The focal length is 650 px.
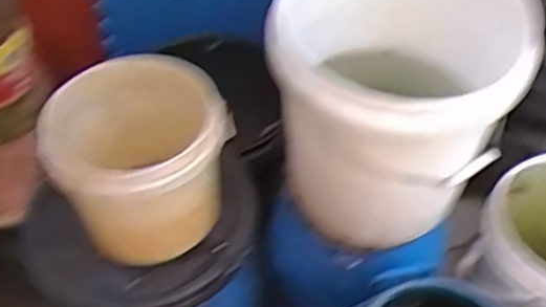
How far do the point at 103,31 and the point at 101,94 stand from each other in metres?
0.622

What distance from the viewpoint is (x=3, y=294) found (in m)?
1.272

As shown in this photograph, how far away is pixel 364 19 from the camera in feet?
3.168

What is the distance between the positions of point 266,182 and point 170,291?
1.413ft

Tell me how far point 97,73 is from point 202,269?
0.314 meters

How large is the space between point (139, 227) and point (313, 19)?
1.201ft

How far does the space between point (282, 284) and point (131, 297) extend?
31.0cm

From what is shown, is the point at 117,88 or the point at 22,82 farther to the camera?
the point at 22,82

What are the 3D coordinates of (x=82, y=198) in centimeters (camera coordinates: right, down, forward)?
(-23.6, 5.6, 80.7)

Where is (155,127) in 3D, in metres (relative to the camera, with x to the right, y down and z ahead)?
(-0.178, -0.040, 0.991)

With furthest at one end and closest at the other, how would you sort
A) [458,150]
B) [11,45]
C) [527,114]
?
[527,114], [11,45], [458,150]

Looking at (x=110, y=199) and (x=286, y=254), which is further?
(x=286, y=254)

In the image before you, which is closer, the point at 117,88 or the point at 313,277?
the point at 117,88

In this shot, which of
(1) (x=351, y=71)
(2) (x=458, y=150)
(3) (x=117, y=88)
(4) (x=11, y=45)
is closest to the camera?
(2) (x=458, y=150)

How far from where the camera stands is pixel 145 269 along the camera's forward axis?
3.118 feet

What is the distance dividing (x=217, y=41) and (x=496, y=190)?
2.140ft

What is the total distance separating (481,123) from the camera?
29.53 inches

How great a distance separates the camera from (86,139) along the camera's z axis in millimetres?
981

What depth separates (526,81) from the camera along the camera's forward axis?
73.5cm

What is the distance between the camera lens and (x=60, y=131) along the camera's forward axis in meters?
0.958

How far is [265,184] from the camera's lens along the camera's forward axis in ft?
4.244

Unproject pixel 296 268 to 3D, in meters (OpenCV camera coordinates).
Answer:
(0.040, 0.198, 1.111)

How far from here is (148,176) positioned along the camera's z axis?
0.797 meters
